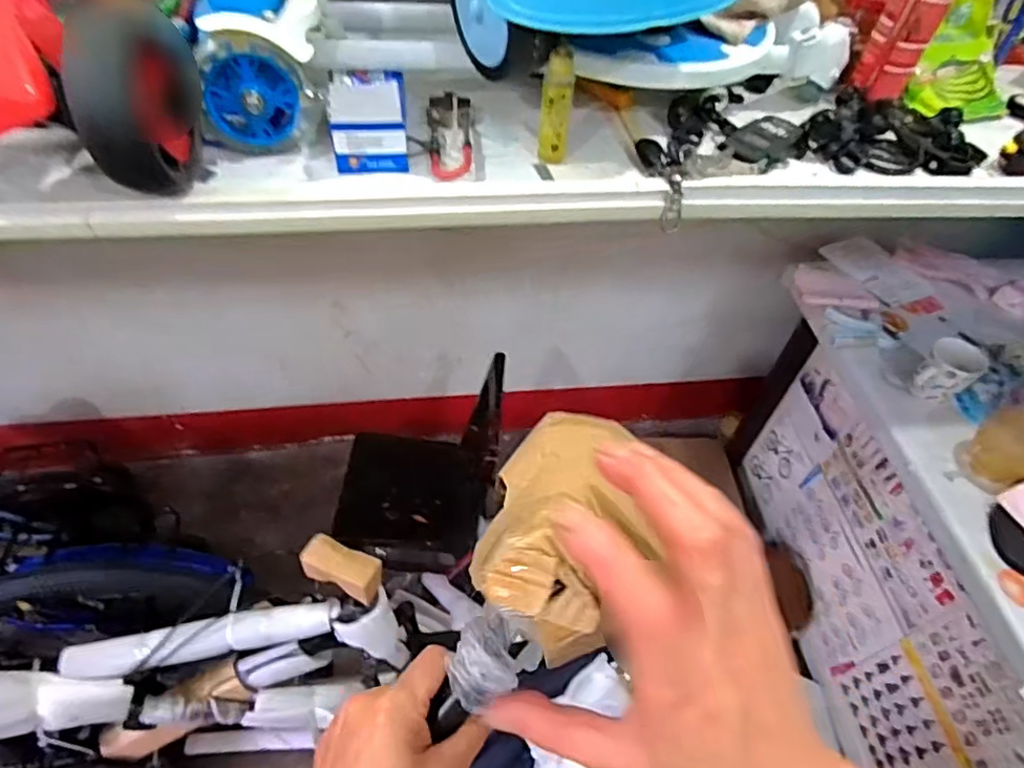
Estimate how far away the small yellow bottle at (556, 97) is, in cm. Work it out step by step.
Edges: (562, 42), (551, 166)
True span ≈ 12.3 cm
Apparent span = √((562 - 551)² + (166 - 42)²) = 124 px
Focal length ≈ 610 px
Depth = focal length · true span / apparent span = 610 · 12.3 / 124 = 60.5 cm
